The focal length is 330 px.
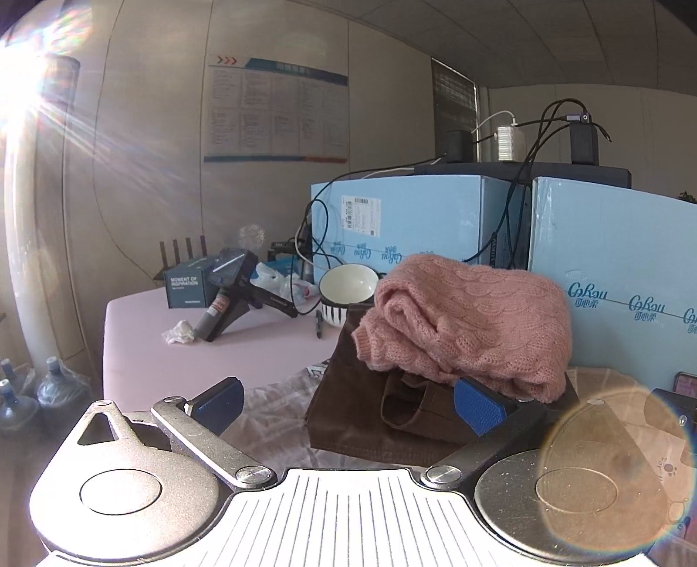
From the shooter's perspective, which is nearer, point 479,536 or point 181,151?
point 479,536

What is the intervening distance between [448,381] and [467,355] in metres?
0.037

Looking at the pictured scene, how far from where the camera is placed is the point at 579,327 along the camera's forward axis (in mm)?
342

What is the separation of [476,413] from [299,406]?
240 millimetres

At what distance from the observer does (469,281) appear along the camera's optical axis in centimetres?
33.2

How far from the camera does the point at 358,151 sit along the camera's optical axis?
2.486 meters

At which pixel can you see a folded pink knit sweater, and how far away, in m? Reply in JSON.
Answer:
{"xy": [471, 322], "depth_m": 0.290}

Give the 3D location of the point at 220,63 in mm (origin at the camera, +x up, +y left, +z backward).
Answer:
(1545, 849, -1588)

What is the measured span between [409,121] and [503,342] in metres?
3.083

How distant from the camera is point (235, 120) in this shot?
1799mm

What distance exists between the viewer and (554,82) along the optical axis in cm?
271.4

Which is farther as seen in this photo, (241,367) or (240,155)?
(240,155)

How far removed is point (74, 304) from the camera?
4.060 feet

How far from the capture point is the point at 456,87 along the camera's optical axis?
3.157 m

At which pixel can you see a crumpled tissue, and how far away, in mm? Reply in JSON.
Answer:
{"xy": [178, 332], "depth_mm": 566}

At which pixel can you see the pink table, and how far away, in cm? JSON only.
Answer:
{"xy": [217, 349], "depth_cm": 53.7}

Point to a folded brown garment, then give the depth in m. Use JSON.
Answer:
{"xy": [370, 414], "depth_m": 0.266}

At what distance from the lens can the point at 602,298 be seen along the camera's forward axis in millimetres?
315

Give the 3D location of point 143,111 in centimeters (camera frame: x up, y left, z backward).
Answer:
(111.9, 122.7, -139.7)

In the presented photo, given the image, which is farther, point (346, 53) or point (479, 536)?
point (346, 53)

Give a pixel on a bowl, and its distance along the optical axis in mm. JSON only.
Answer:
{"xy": [346, 292], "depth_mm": 609}

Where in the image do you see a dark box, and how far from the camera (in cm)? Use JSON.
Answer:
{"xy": [187, 287], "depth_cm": 73.2}

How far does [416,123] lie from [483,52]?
120.4cm
